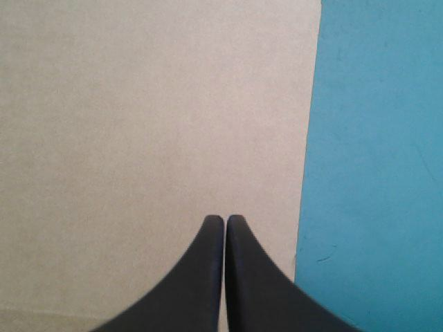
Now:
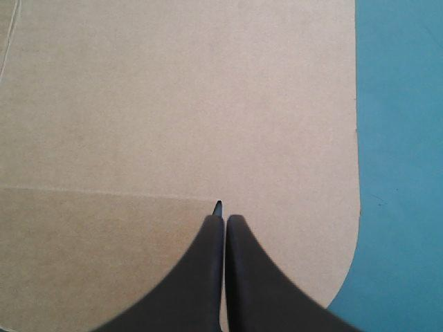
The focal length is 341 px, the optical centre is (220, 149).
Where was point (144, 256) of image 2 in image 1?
out of view
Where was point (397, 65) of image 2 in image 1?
[387, 192]
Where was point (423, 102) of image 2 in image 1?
[406, 231]
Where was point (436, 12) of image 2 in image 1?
[433, 137]
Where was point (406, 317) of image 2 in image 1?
out of view
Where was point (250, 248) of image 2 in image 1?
on the gripper
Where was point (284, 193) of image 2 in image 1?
hidden
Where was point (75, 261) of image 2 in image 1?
out of view
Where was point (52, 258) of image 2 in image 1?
out of view
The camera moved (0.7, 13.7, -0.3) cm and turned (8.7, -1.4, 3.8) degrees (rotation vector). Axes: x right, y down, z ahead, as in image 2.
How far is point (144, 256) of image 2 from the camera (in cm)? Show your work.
In image 1: out of view, so can't triangulate
Depth by eye ≈ 23.0 cm
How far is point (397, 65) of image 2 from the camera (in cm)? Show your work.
In image 1: (387, 192)
Lens distortion: small
Corrected for the turn = (387, 192) rotated by (-8.7, 1.4, -3.8) degrees = (407, 235)
Parallax in y = 235 − 65 = 170 px
Pixels from centre = 235 − 149 = 86 px
Depth = (focal length × move down − pixels from centre × move ahead) ÷ parallax = (341 × 13.7 − 86 × (-0.3)) ÷ 170 = (4671.7 − (-25.8)) ÷ 170 = 4697.5 ÷ 170 = 27.6 cm
